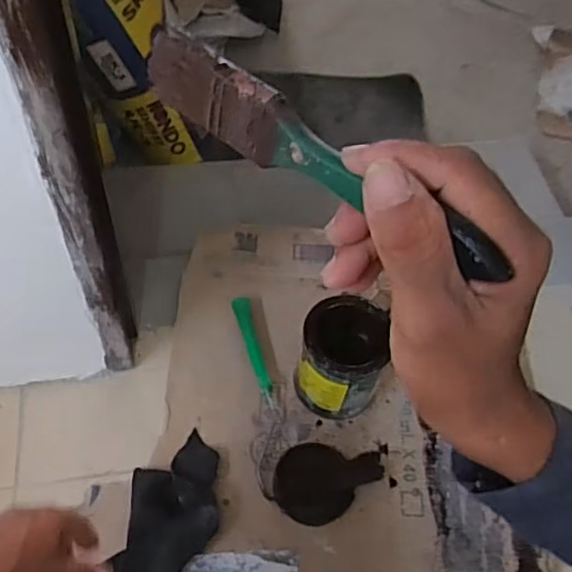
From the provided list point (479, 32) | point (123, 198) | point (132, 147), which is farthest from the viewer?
point (479, 32)

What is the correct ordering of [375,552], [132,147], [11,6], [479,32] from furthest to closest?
1. [479,32]
2. [132,147]
3. [375,552]
4. [11,6]

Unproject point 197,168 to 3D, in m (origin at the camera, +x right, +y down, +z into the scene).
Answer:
(-0.177, -0.234, 1.239)

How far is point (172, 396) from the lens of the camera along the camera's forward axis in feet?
2.626

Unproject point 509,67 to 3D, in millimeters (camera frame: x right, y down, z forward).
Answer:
(541, -530, 1539)

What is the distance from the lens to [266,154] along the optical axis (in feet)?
0.931

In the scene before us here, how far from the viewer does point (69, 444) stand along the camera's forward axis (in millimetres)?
757

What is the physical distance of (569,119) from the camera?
156.7 centimetres

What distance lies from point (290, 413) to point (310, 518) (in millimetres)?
129

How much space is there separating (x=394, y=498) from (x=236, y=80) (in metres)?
0.603

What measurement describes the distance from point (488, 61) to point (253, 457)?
1.225 metres

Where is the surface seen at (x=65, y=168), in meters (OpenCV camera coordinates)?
(-0.178, -0.095, 0.493)

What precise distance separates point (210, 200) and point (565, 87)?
0.971 meters

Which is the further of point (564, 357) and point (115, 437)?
point (564, 357)

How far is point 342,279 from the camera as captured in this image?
28.1 centimetres

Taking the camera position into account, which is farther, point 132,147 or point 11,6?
point 132,147

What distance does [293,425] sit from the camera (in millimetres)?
791

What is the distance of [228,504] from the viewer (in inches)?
28.60

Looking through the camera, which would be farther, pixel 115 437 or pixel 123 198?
pixel 123 198

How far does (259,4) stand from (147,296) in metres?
0.872

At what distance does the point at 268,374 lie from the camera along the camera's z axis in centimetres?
82.2

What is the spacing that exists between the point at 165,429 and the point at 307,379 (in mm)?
190

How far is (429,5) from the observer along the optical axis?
174.1cm
